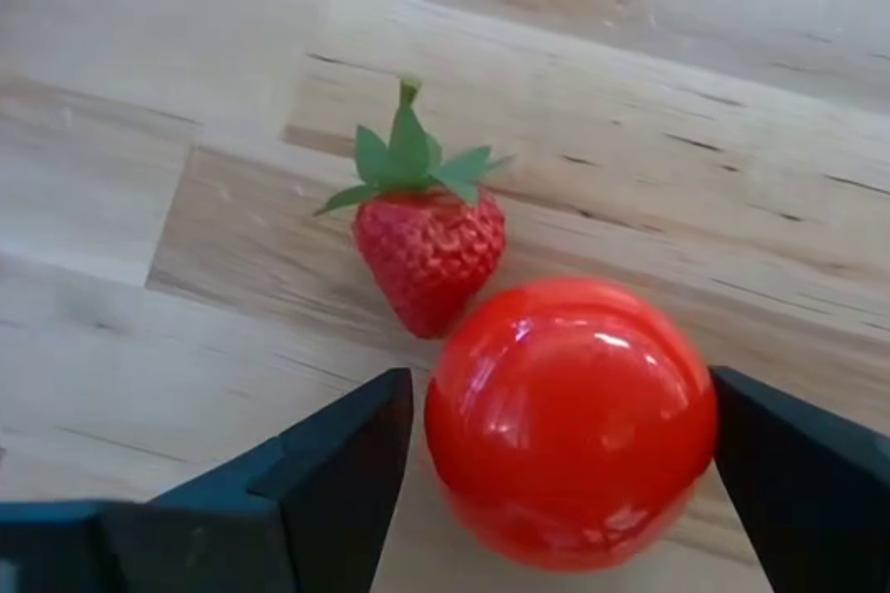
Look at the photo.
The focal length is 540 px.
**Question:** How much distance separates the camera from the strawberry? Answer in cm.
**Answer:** approx. 10.1 centimetres

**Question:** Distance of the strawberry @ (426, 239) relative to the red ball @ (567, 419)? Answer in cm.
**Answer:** approx. 4.3 centimetres

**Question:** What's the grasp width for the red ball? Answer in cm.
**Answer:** approx. 4.7 centimetres

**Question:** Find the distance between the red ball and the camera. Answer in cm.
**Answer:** approx. 8.2 centimetres

